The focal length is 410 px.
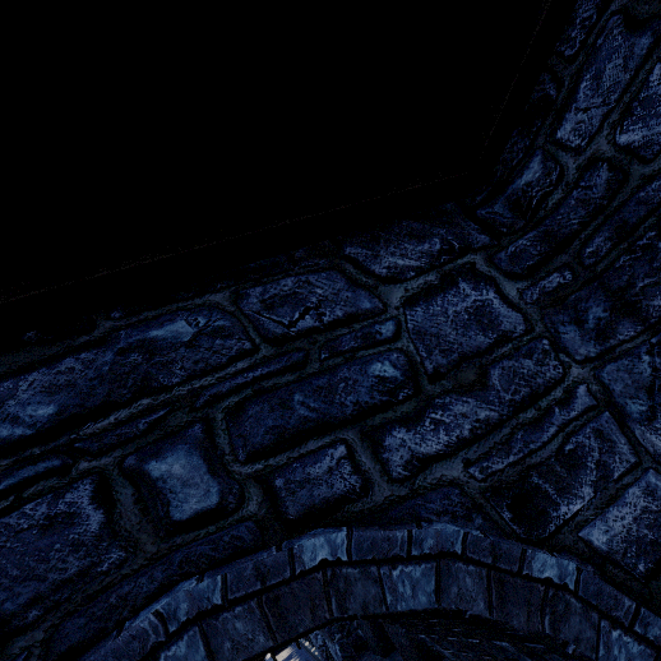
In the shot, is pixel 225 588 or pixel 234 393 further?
pixel 234 393

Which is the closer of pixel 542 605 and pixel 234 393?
pixel 542 605

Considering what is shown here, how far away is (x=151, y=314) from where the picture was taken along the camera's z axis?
2.19m

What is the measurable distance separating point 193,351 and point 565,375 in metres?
2.05

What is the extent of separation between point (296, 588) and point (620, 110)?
2933mm

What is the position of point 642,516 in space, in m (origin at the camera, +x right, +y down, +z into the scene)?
(1.49, 0.89, 1.84)

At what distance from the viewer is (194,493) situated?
5.53ft

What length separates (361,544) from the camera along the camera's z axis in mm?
1548

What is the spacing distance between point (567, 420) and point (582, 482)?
33 cm

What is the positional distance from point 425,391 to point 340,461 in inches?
23.6

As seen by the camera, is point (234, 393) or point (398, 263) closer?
point (234, 393)

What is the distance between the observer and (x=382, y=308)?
2406mm

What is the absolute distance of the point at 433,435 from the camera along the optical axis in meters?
1.96

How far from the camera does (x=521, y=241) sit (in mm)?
2843

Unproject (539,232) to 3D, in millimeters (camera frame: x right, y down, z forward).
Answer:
(1460, -670, 2842)

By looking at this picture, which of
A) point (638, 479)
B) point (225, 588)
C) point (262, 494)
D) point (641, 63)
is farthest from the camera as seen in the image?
point (641, 63)

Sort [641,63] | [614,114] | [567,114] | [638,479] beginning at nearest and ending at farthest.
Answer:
1. [638,479]
2. [641,63]
3. [614,114]
4. [567,114]

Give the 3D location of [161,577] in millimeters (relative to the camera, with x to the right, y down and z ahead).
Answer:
(-631, 929, 1497)

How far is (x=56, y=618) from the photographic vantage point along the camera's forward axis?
4.58ft

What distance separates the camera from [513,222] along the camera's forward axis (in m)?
2.92

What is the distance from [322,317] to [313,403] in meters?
0.54

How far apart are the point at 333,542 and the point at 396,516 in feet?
1.07

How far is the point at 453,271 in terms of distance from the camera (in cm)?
266
